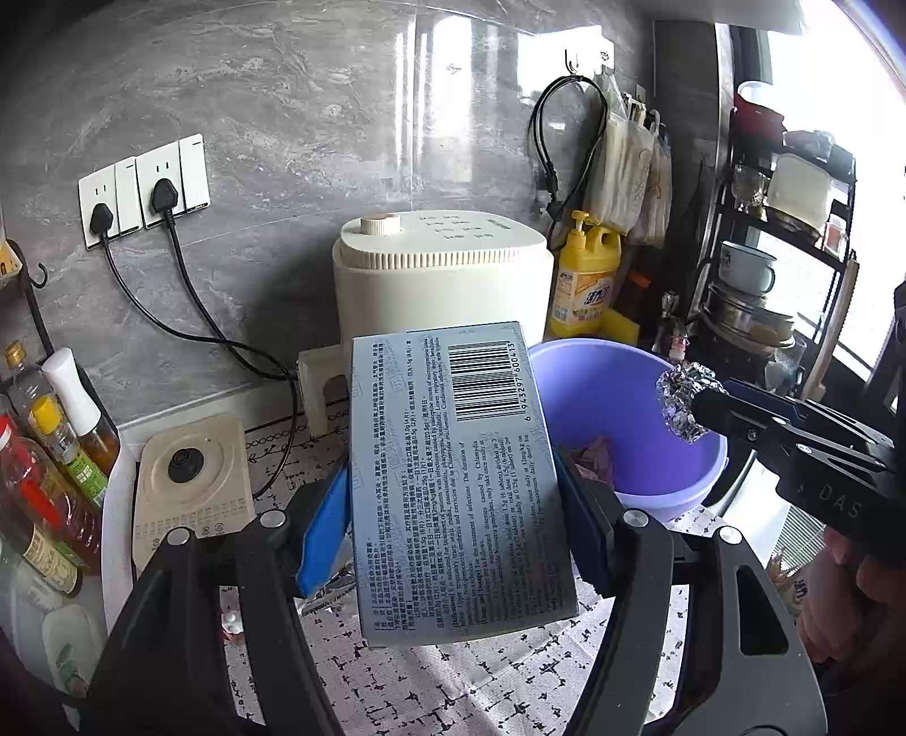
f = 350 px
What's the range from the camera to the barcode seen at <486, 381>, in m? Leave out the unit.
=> 0.113
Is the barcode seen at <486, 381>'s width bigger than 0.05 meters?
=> no
